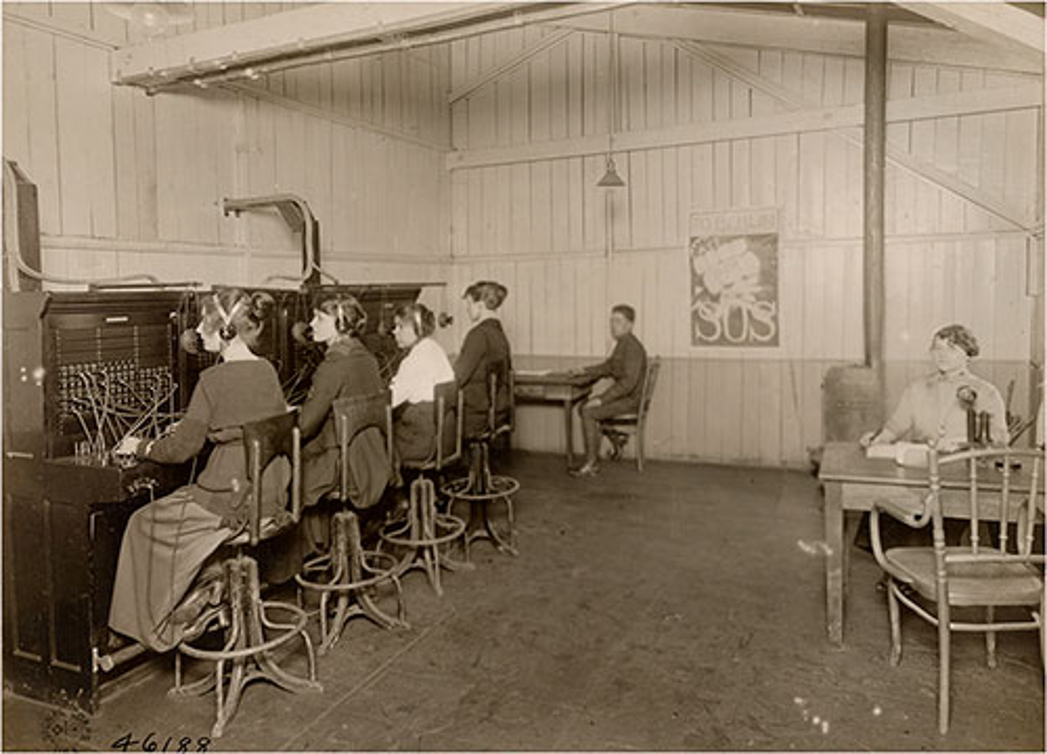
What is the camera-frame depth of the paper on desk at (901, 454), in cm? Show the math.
Opposite edges: (865, 449), (928, 457)
Actual size parallel to the image plane ≈ 29.0 cm
Size in the image = sqrt((928 - 865)^2 + (457 - 449)^2) = 64 px
Focal length ≈ 840 px
Distance from the camera = focal length * actual size / size in the image = 840 * 29.0 / 64 = 380.6 cm
